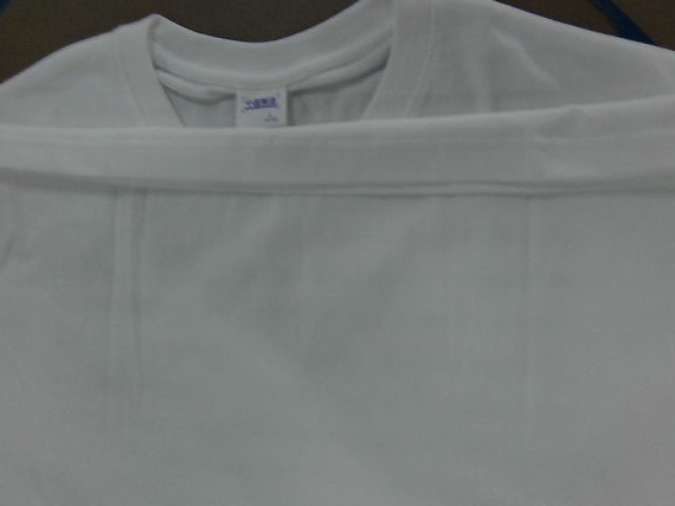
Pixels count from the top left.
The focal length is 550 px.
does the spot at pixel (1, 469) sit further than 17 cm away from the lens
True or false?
True.
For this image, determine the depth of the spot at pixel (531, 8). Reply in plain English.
Depth: 29.1 cm.
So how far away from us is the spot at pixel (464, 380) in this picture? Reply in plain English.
The depth is 30.0 cm.
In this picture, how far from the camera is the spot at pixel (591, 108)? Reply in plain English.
It's 28.5 cm away.
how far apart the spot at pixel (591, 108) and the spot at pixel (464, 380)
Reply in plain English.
About 16.1 cm.
